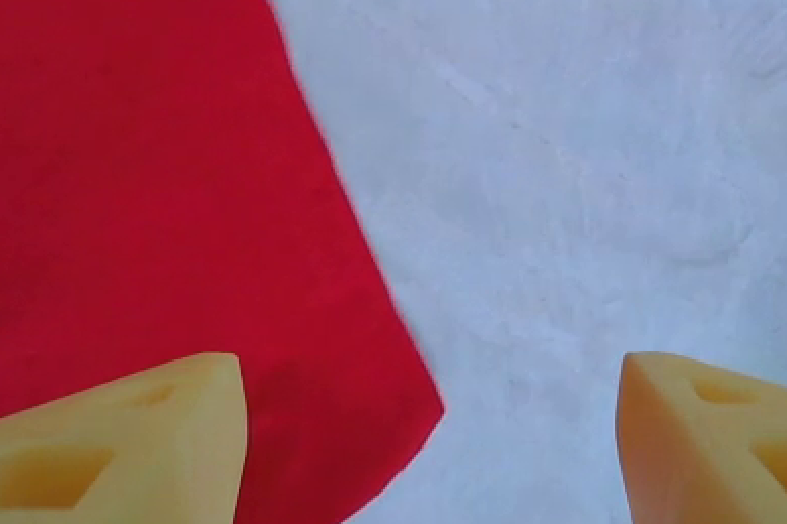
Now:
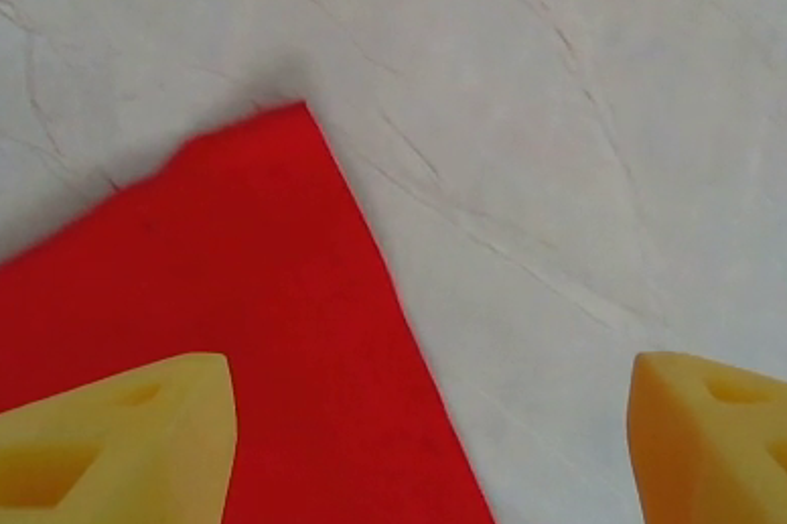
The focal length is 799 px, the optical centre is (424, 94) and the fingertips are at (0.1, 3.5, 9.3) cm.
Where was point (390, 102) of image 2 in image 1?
out of view
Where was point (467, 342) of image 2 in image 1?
[351, 107]
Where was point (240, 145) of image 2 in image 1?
out of view
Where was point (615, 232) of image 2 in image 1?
[475, 20]
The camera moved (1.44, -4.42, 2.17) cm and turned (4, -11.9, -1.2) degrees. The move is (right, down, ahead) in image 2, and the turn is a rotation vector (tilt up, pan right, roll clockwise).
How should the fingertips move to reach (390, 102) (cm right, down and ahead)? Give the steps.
In image 1: out of view, so can't triangulate
Estimated depth ≈ 19.4 cm
Right of the camera = (x - centre x) · depth / focal length = (390 - 424) · 19.4 / 799 = -0.8 cm
Down from the camera = (y - centre y) · depth / focal length = (102 - 94) · 19.4 / 799 = 0.2 cm
Offset = (right, down, depth) - fingertips = (-0.8, 0.2, 19.4) - (0.1, 3.5, 9.3) = (-0.9, -3.3, 10.1) cm
Would closing now pinch that exact spot? no
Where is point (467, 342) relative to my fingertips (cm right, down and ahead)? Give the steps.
In image 1: (351, 107)
Lens distortion: small
Without the rotation = (351, 107) rotated by (-4, 11.9, 1.2) degrees = (517, 163)
Shift in y = 163 - 342 = -179 px
Pixels from centre = 163 - 94 = 69 px
Depth = (focal length · move down - pixels from centre · move ahead) / shift = (799 · (-4.42) - 69 · 2.17) / (-179) = (-3531.58 - 149.73) / (-179) = -3681.31 / (-179) = 20.6 cm
Right of the camera = (x - centre x) · depth / focal length = (467 - 424) · 20.6 / 799 = 1.1 cm
Down from the camera = (y - centre y) · depth / focal length = (342 - 94) · 20.6 / 799 = 6.4 cm
Offset = (right, down, depth) - fingertips = (1.1, 6.4, 20.6) - (0.1, 3.5, 9.3) = (1.0, 2.9, 11.3) cm
Would closing now pinch that exact spot? no
